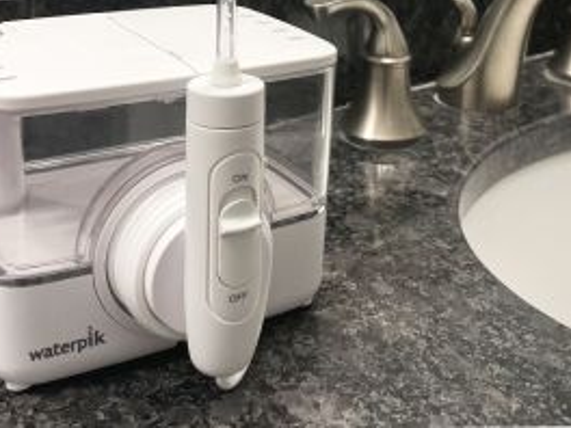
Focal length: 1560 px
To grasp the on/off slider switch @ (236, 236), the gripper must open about 1.8 cm.
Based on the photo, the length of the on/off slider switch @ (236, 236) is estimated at 5.7 cm.
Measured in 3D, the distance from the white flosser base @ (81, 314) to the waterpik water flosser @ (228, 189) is 8.3 cm.
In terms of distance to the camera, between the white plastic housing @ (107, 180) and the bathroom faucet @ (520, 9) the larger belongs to the bathroom faucet.
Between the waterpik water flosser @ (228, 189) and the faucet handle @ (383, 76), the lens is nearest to the waterpik water flosser.
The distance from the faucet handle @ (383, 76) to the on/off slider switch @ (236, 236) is 30.1 cm.
